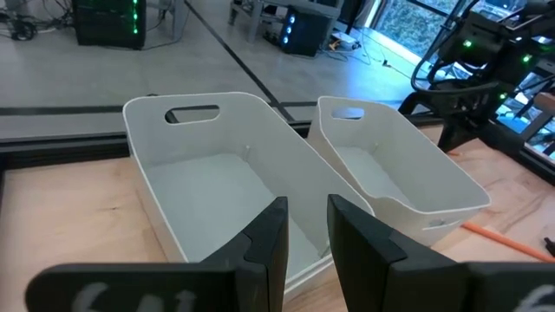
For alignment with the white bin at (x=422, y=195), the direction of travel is right.
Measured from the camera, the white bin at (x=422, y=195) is 37.4 cm away.
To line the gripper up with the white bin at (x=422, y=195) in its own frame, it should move 17.9 cm to the right and 11.8 cm down.
